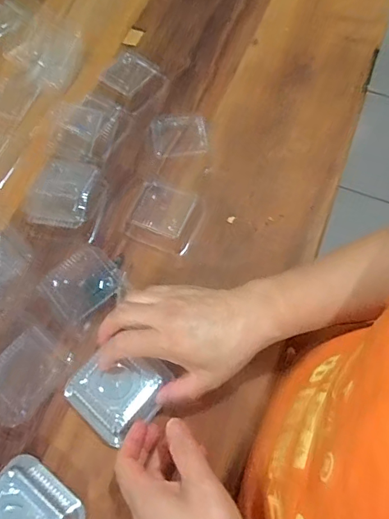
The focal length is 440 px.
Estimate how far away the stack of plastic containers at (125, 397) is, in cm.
40.9
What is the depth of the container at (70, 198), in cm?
51.0
